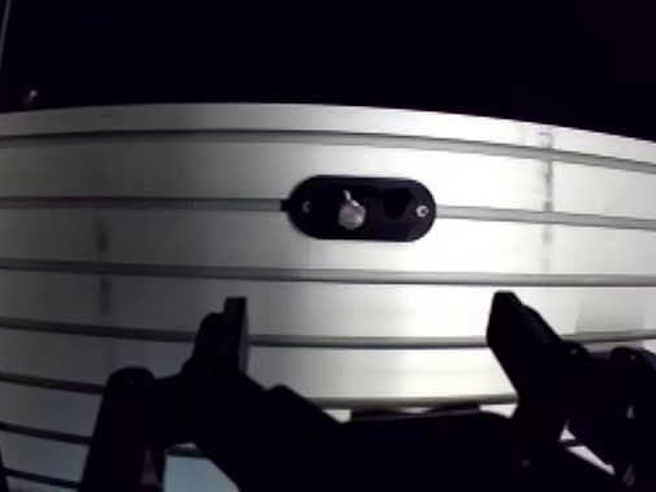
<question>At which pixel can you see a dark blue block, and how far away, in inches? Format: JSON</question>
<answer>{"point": null, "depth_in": null}</answer>
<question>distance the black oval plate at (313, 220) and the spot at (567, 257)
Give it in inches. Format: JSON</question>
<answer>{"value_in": 8.3}</answer>
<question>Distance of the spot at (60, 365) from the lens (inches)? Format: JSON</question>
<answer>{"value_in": 14.0}</answer>
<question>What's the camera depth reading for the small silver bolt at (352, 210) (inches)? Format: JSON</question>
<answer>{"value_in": 12.1}</answer>
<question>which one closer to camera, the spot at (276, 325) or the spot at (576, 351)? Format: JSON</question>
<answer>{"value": "spot at (576, 351)"}</answer>
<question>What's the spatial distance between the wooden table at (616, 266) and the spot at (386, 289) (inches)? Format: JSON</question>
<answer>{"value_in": null}</answer>
